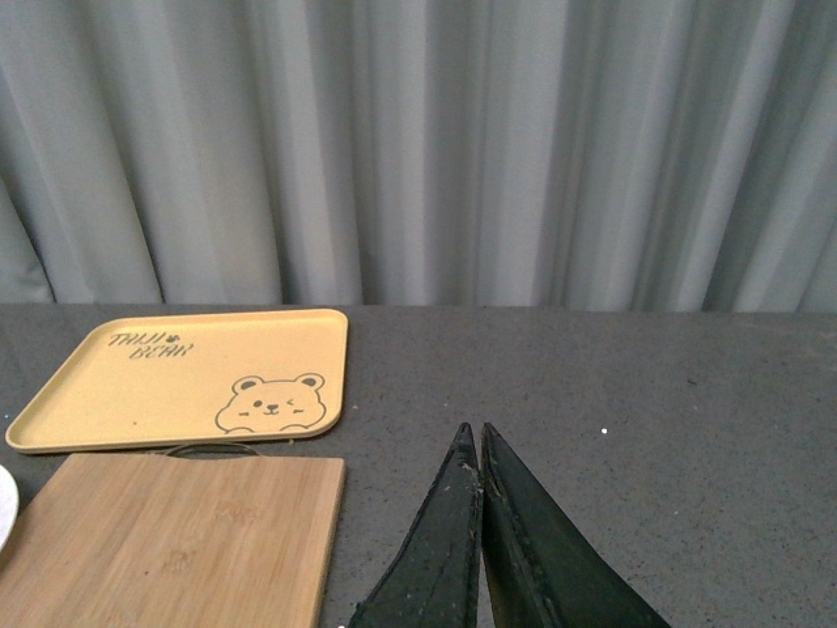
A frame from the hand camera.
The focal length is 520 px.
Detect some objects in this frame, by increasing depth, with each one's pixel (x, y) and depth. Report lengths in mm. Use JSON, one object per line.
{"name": "wooden cutting board", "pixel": [113, 540], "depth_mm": 376}
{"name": "white plate", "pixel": [8, 487], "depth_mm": 401}
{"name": "yellow tray", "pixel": [153, 381], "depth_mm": 563}
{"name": "gray curtain", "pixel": [607, 155], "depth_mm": 633}

